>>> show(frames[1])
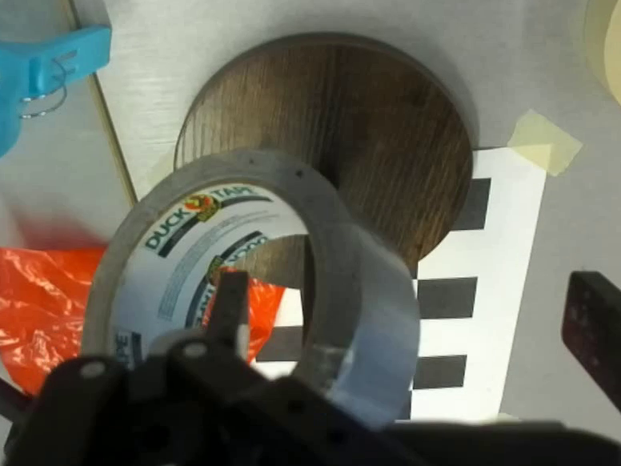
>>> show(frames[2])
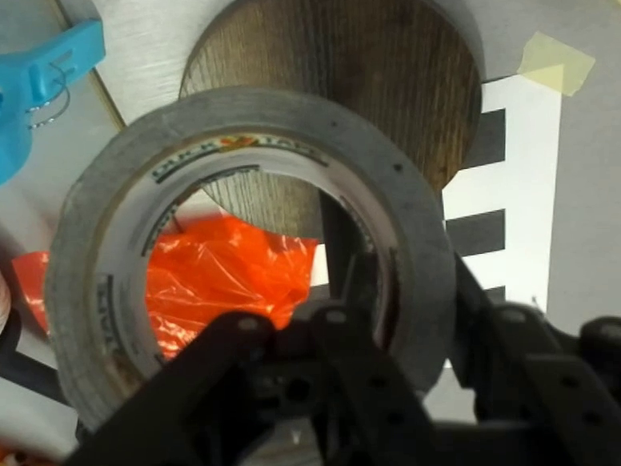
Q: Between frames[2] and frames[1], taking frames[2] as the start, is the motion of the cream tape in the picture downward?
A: Yes.
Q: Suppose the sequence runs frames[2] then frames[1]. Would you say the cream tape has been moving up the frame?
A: No.
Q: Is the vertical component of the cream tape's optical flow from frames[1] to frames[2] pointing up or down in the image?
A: Up.
